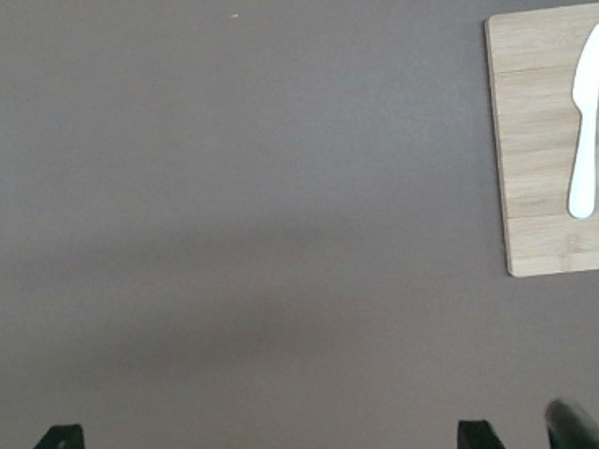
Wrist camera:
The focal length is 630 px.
What's the camera's distance to point (333, 191)? Tell me briefly.
Answer: The camera is 59.4 cm from point (333, 191).
How far into the scene is point (115, 245), counting from the camera? Tell me briefly.
Answer: Estimated at 61.6 cm.
I want to know how far point (550, 92) is from the camera. Tell me briefly.
Answer: Roughly 55.8 cm from the viewpoint.
